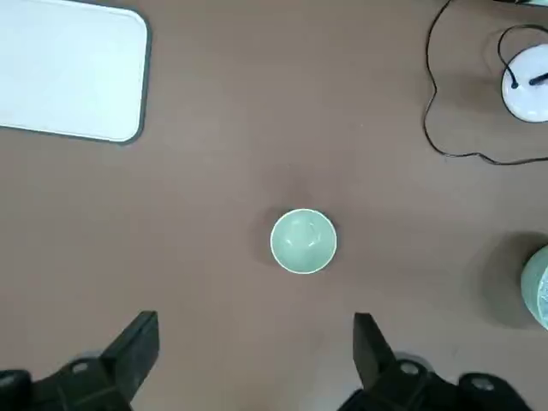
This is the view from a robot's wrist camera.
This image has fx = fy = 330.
The span of the small green bowl at <303, 237> from edge to edge is 12.2cm.
